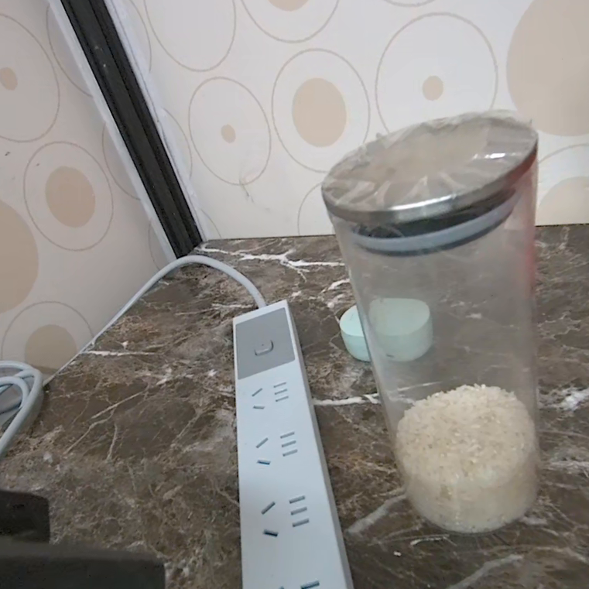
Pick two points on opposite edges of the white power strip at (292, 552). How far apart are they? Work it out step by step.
Real span ≈ 4.4 cm
Edges: (243, 563), (342, 542)
Span in the image = √((342 - 243)² + (563 - 542)²) = 101 px
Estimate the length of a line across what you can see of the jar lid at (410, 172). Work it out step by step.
Real span ≈ 6.6 cm
Edges: (323, 183), (535, 157)
Span in the image = √((535 - 323)² + (183 - 157)²) = 214 px
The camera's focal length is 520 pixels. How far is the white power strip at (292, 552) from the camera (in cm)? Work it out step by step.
Distance from the camera = focal length × real span / span in the image = 520 × 4.4 / 101 = 22.7 cm
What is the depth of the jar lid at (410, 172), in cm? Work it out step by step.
Distance from the camera = focal length × real span / span in the image = 520 × 6.6 / 214 = 16.0 cm
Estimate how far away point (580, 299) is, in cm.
33.3
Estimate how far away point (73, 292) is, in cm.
57.0
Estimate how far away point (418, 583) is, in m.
0.23
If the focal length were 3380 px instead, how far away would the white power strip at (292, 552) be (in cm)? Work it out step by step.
Distance from the camera = focal length × real span / span in the image = 3380 × 4.4 / 101 = 147.2 cm
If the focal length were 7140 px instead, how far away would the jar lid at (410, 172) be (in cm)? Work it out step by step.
Distance from the camera = focal length × real span / span in the image = 7140 × 6.6 / 214 = 220.2 cm
